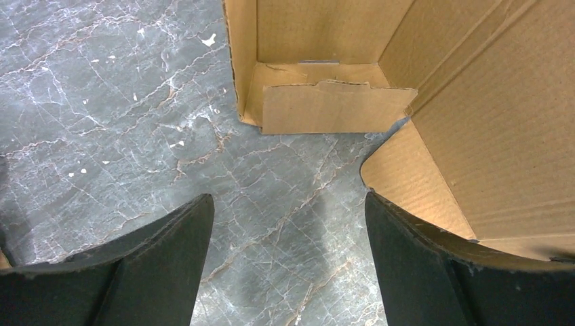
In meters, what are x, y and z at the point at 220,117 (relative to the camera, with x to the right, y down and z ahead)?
(-0.049, -0.031, 0.197)

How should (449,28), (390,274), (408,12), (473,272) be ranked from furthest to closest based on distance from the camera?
(408,12)
(449,28)
(390,274)
(473,272)

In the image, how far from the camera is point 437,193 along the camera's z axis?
20.8 cm

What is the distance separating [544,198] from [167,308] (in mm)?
169

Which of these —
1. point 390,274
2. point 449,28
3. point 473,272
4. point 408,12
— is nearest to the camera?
point 473,272

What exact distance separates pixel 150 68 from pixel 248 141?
0.272 feet

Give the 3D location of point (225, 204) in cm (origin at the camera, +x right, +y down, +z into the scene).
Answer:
(-4.3, 2.6, 18.9)

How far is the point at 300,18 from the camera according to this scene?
17.4 centimetres

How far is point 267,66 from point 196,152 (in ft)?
0.254

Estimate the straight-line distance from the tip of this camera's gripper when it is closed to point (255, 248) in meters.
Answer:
0.056

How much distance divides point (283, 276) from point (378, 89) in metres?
0.126

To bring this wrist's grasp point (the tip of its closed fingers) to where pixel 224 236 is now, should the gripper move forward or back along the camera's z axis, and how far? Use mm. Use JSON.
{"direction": "forward", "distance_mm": 36}

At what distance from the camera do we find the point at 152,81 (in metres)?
0.195

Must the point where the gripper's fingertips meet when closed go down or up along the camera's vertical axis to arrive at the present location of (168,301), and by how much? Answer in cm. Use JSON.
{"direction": "down", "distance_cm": 2.6}

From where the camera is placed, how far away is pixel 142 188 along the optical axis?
18.3 centimetres

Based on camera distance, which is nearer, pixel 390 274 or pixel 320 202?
pixel 390 274

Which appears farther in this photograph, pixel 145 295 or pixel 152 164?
pixel 152 164

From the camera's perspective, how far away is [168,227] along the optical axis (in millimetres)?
98

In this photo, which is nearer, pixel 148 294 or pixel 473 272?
pixel 473 272

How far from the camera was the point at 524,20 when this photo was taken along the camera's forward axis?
11.7cm

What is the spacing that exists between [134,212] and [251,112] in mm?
97

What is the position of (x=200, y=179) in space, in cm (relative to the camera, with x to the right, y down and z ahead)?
(-5.9, 1.0, 18.9)

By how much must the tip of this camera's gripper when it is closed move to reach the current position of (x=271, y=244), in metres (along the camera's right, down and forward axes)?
(-0.011, 0.033, 0.039)

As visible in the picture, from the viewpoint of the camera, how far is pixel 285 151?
0.655 ft

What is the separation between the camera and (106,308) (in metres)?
0.063

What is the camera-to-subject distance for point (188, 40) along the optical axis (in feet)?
0.667

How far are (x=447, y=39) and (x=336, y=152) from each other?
0.303 feet
